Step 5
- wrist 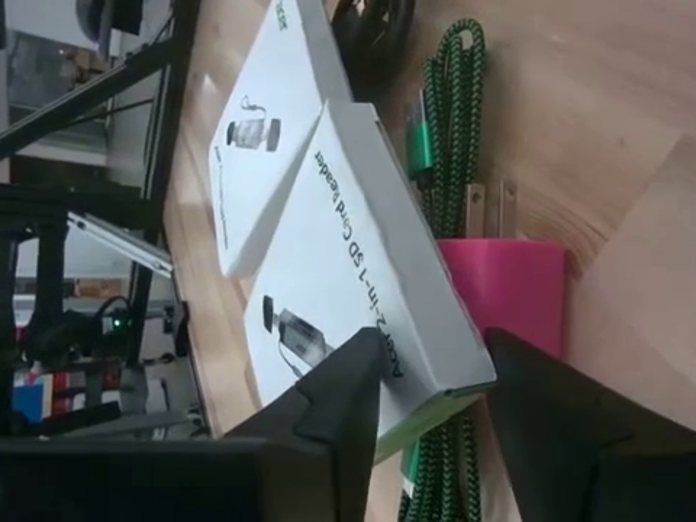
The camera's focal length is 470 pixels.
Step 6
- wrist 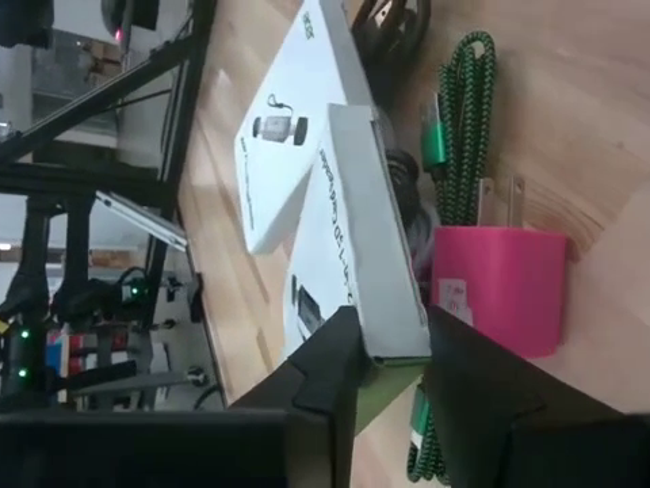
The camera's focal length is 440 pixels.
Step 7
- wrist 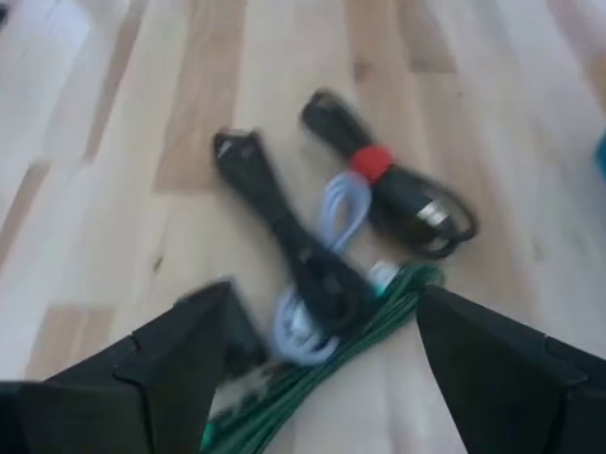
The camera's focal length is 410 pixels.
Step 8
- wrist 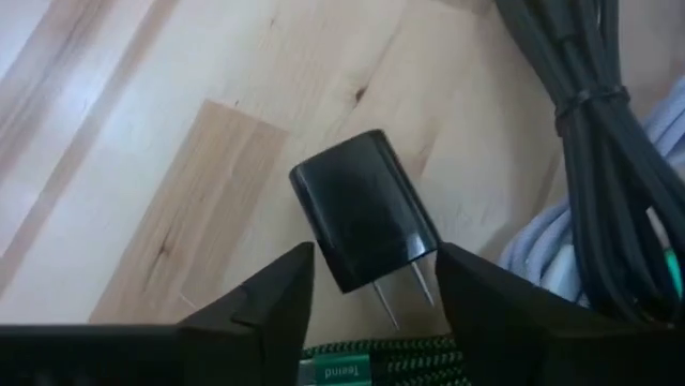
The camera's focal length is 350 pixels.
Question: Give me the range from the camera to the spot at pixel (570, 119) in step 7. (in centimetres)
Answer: Approximately 29.5 centimeters.

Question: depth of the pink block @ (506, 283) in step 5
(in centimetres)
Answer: Around 11.5 centimeters.

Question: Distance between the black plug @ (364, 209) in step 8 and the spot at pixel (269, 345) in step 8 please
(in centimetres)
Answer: 5.1 centimeters

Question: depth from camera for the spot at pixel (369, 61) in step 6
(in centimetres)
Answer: 20.8 centimeters or so.

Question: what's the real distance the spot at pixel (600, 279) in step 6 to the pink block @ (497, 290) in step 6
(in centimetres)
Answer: Close to 3.3 centimeters.

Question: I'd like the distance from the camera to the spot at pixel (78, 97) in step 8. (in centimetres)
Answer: Somewhere near 14.3 centimeters.

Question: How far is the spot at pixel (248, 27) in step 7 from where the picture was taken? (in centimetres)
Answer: 34.8 centimeters from the camera.

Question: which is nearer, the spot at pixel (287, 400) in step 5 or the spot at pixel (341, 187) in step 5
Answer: That's the spot at pixel (287, 400) in step 5.

